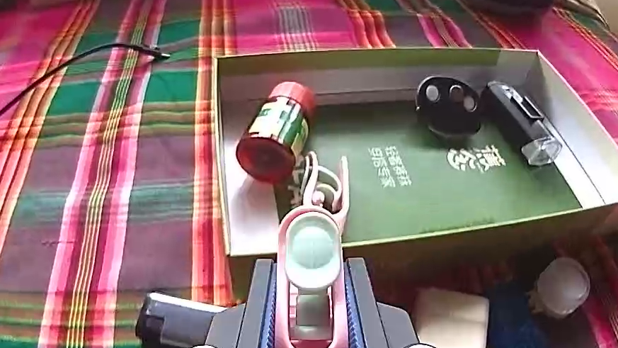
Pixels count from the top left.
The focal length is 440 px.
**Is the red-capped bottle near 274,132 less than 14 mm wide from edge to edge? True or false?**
False

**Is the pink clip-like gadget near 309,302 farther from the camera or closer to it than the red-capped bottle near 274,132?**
Closer

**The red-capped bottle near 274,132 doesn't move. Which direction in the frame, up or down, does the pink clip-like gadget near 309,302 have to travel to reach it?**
Up

